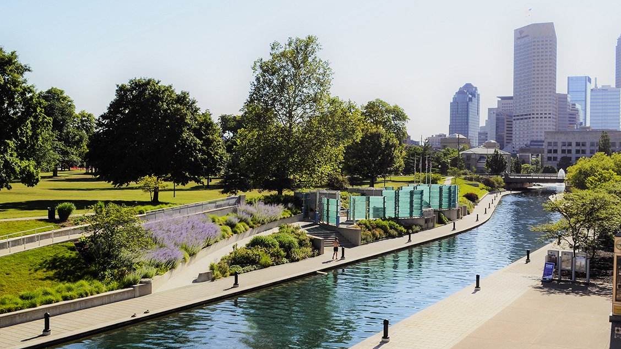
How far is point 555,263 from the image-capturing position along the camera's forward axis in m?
31.6

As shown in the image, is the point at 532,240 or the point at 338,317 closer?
the point at 338,317

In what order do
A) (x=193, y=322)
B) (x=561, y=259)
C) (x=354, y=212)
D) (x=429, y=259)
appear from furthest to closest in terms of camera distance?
(x=354, y=212) > (x=429, y=259) > (x=561, y=259) > (x=193, y=322)

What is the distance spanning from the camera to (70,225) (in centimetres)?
3296

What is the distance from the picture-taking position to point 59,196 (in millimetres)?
55387

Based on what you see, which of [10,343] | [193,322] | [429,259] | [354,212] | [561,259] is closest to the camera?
[10,343]

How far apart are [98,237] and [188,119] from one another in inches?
1185

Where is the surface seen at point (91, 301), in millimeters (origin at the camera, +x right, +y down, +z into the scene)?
(-9730, 5642, 23626)

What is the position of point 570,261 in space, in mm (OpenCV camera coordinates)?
(14860, 4985, 30243)

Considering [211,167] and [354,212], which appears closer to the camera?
[354,212]

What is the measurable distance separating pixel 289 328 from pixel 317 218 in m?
27.5

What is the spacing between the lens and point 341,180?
254 feet

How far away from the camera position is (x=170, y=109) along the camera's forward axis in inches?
2232

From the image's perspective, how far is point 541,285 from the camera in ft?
94.6

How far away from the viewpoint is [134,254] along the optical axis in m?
28.1

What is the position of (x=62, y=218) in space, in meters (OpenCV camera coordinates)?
(-16.18, 2.89, 34.69)

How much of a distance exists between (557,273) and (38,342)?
27.3 metres

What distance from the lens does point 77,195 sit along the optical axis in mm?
58635

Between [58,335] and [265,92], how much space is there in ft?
131

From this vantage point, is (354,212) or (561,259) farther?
(354,212)

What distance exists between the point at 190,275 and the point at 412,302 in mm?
12720

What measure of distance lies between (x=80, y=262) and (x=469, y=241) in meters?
34.9

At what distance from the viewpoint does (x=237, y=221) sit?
4208cm
